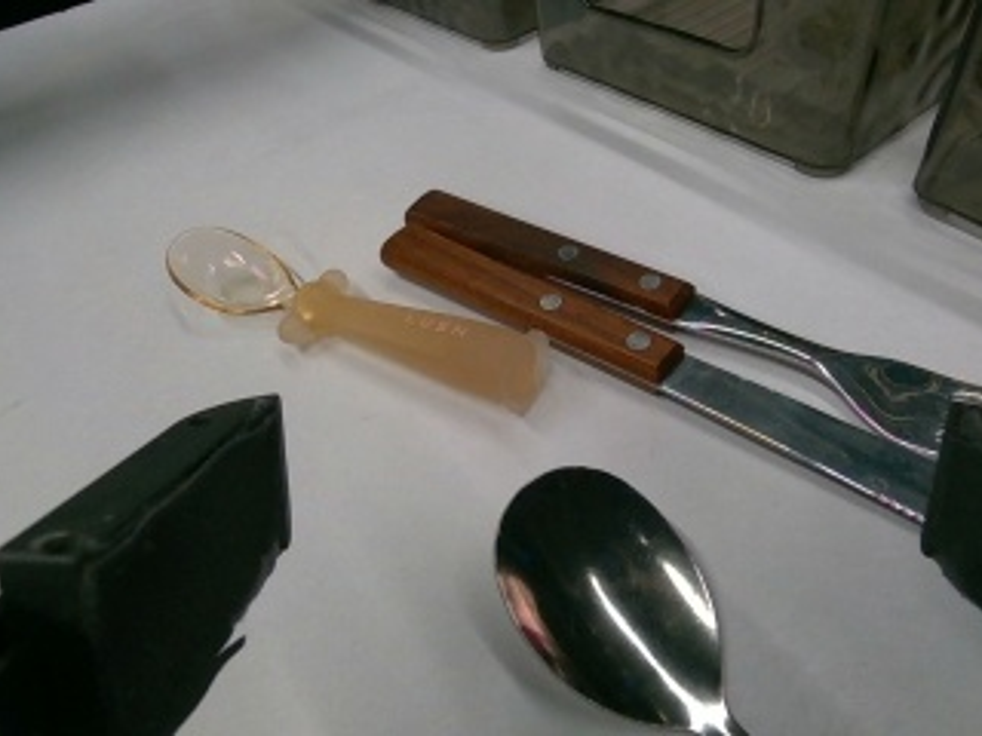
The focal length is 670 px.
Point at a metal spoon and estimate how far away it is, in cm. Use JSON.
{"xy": [596, 575], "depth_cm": 12.1}
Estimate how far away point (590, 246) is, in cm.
18.8
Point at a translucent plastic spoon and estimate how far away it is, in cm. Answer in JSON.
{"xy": [486, 360], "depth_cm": 16.4}
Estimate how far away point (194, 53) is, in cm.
36.2
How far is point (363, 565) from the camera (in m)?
0.145
